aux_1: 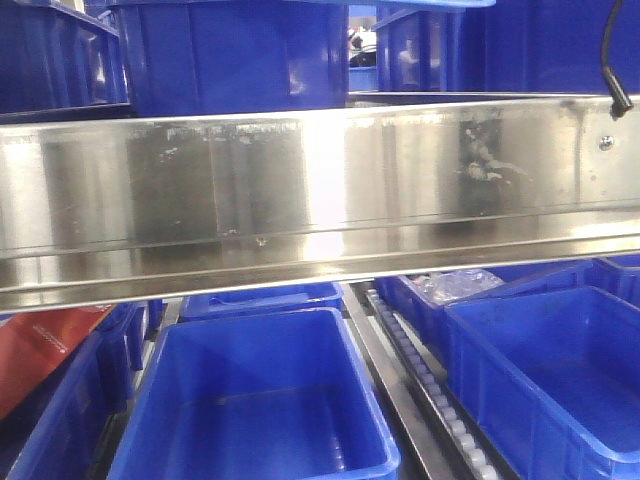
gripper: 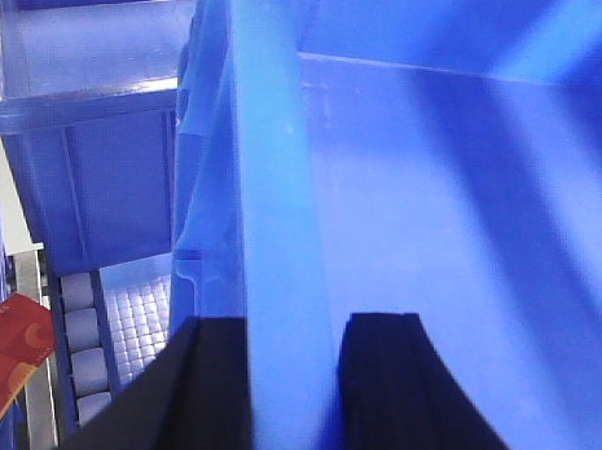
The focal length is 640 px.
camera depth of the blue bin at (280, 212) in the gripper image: 131 millimeters
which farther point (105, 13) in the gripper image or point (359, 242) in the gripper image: Point (105, 13) in the gripper image
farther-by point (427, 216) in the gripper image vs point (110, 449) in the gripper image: 253 millimeters
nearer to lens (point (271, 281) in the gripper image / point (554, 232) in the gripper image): Point (271, 281) in the gripper image
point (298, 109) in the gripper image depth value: 153 millimeters
